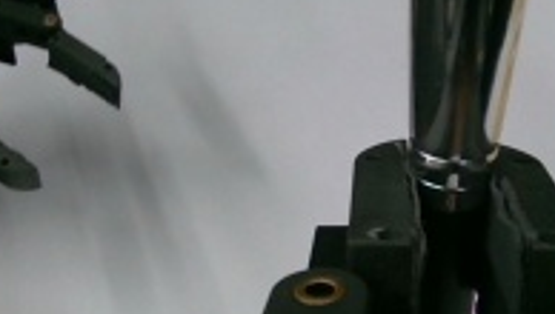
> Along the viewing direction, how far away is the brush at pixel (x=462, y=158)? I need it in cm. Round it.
Roughly 9 centimetres
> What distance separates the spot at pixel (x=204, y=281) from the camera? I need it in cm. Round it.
Roughly 33 centimetres
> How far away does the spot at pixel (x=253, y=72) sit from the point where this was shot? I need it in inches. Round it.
Roughly 17 inches
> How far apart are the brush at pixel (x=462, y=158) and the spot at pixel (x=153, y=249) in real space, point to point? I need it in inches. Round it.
Roughly 11 inches
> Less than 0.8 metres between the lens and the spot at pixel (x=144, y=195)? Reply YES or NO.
YES
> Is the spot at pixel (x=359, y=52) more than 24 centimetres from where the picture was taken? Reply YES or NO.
YES
